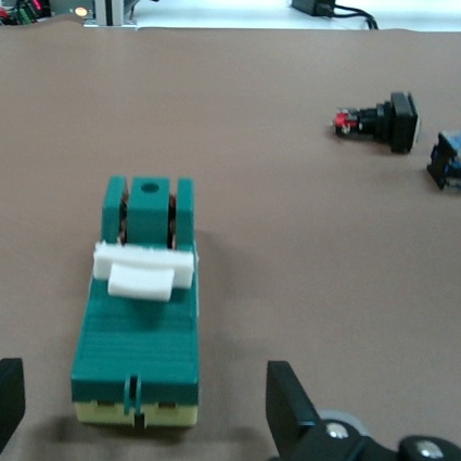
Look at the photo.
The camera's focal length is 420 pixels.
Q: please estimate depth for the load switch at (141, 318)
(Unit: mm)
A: 155 mm
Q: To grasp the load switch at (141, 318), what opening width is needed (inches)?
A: 1.7 in
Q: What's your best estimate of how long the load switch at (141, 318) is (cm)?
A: 10.7 cm
